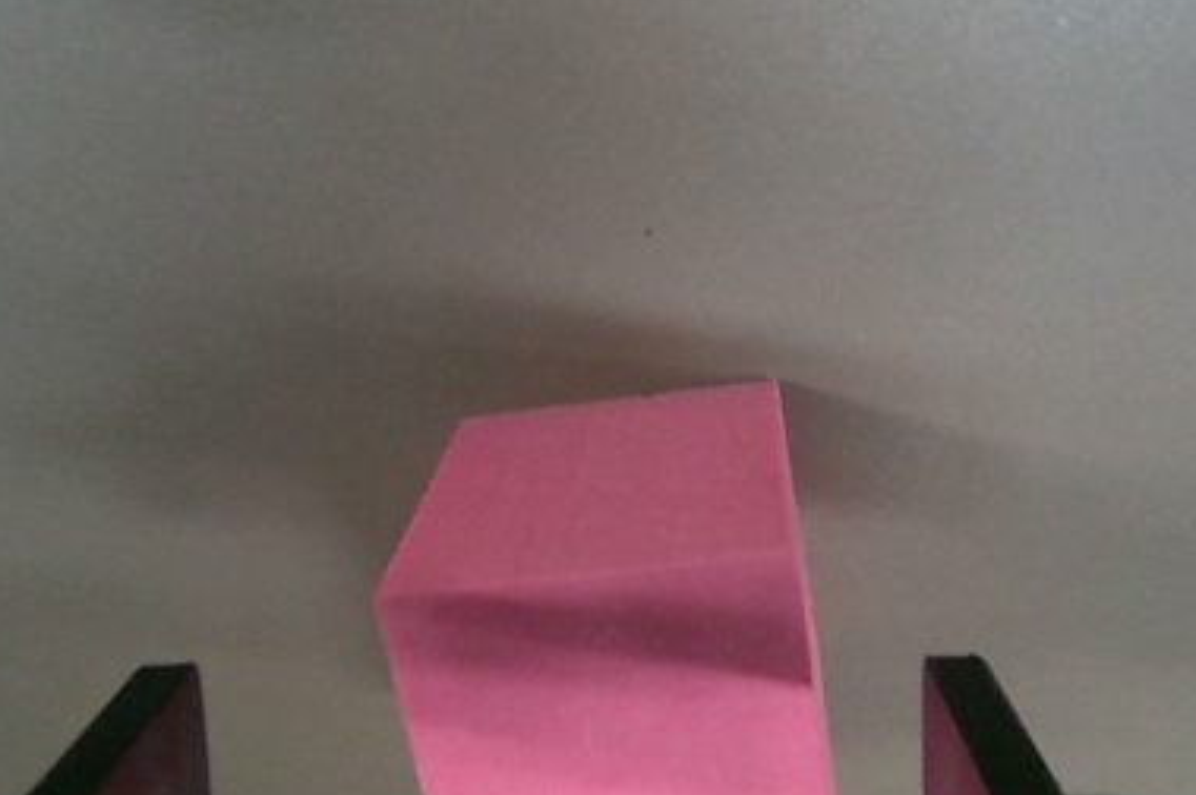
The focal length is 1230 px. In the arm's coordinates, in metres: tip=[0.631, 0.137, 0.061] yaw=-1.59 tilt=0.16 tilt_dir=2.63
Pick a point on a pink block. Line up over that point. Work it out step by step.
Pink block: pixel (594, 588)
Spot straight below the gripper: (568, 676)
Offset right in the picture ≈ 0.004 m
Offset up in the picture ≈ 0.014 m
Picture right, in the arm's axes = (cos(yaw), sin(yaw)) = (cos(-1.59), sin(-1.59)) = (-0.019, -1.000)
Picture up, in the arm's axes = (-sin(yaw), cos(yaw)) = (1.000, -0.019)
Move = offset right × picture right + offset up × picture up = 0.004 × (-0.019, -1.000) + 0.014 × (1.000, -0.019) = (0.014, -0.004) m
Goal = tip + move = (0.631, 0.137) + (0.014, -0.004) = (0.645, 0.133) m
Length of the move = √(0.014² + (-0.004)²) = 0.015 m
Lined up to begin with (within 0.02 m)? 0.015 < 0.02, so yes
